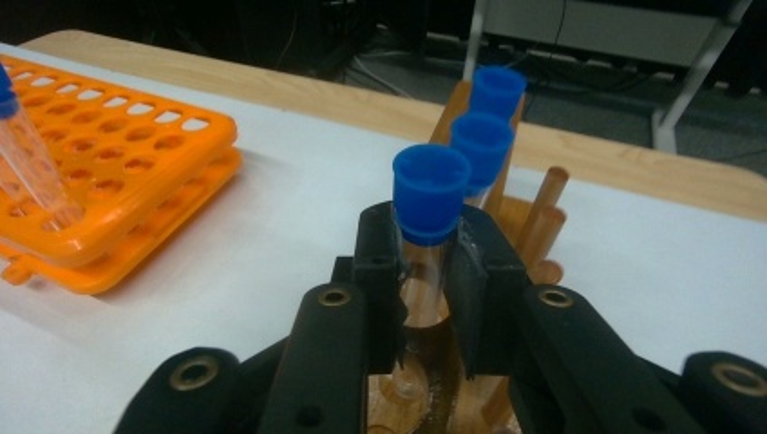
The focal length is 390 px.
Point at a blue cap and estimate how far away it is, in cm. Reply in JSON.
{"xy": [433, 169], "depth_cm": 7.1}
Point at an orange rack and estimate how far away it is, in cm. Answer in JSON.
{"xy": [145, 156], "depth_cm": 21.7}
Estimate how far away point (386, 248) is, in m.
0.081
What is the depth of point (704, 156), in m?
1.370
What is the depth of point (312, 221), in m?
0.251
